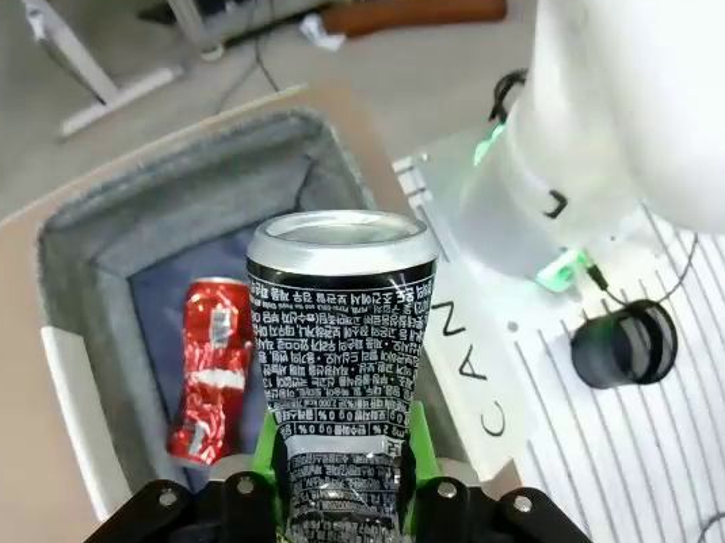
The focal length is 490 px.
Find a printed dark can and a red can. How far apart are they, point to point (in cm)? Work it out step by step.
Printed dark can: pixel (342, 374), depth ≈ 11.4 cm
Red can: pixel (213, 366), depth ≈ 33.0 cm
Difference in the image plane ≈ 7.5 cm
Depth difference = 33.0 - 11.4 = 21.6 cm
Distance = √(difference in the image plane² + depth difference²) = √(7.5² + 21.6²) = 22.9 cm
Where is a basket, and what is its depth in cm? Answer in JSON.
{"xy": [79, 260], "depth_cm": 35.7}
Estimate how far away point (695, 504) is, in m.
0.424
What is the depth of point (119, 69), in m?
1.407
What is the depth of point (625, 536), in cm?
43.2
